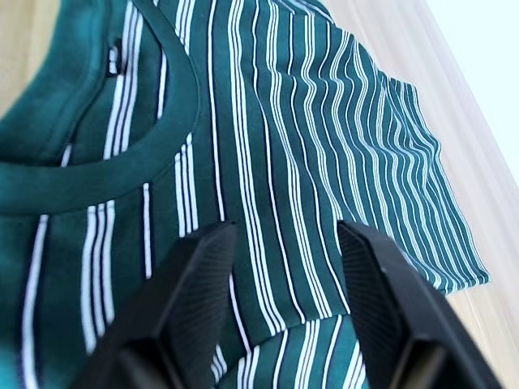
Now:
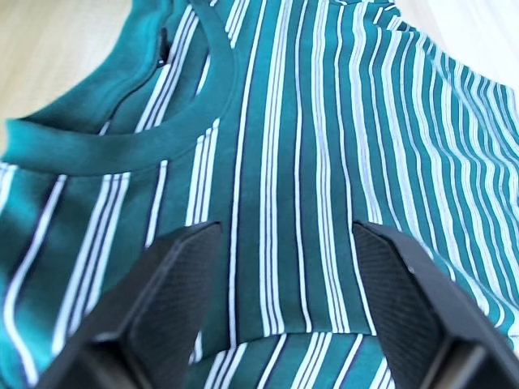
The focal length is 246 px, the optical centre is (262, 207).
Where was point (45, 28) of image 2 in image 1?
out of view
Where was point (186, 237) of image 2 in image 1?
on the gripper
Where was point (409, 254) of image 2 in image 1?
on the gripper
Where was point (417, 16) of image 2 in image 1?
out of view
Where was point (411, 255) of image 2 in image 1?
on the gripper
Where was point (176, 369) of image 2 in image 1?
on the gripper
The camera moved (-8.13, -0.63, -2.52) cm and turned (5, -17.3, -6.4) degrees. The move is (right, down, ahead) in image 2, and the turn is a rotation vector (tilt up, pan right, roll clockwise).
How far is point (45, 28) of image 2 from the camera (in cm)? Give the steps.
Same point in image 1: out of view, so can't triangulate
Estimated depth ≈ 13.6 cm
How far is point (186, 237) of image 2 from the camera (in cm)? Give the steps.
Same point in image 1: it moves with the camera, so can't triangulate
Estimated depth ≈ 7.3 cm
